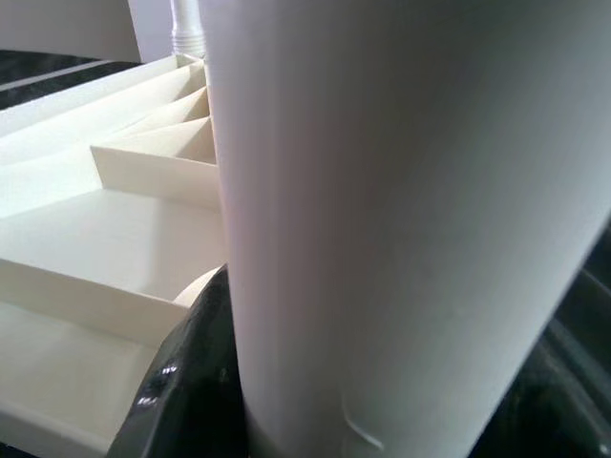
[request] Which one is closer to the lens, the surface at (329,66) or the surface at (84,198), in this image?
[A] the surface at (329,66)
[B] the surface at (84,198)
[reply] A
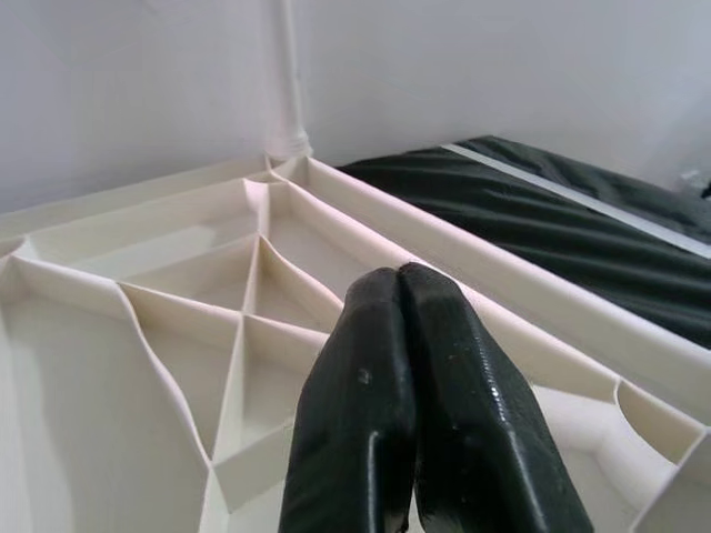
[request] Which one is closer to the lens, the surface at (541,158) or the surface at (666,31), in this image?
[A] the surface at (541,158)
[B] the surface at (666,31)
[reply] A
